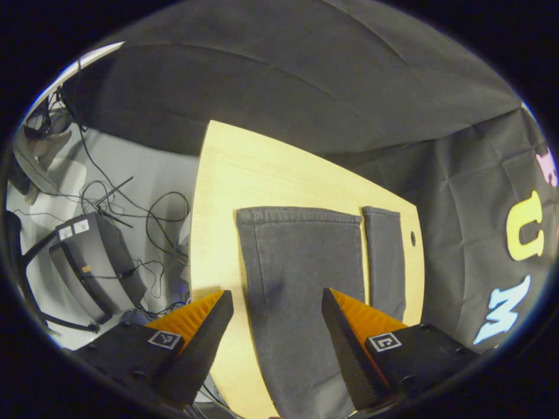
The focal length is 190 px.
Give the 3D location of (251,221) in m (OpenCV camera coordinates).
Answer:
(-0.031, 0.016, 0.209)

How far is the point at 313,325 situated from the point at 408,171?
1.089 meters

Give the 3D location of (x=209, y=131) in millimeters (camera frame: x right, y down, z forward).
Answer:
(-90, -117, 215)

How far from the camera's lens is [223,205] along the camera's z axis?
20.1cm

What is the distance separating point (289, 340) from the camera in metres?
0.186

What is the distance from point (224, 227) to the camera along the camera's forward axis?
0.194 m

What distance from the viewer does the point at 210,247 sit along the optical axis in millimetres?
178

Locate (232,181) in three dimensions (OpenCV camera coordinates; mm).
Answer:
(-55, -37, 216)

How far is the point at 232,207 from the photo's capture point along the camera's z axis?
208 mm

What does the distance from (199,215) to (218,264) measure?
60mm

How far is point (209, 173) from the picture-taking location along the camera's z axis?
0.658 feet

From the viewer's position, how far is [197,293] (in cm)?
15.3

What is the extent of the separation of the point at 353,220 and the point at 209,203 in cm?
25.6

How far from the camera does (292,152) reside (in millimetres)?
290

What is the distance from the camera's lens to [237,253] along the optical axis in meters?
0.195
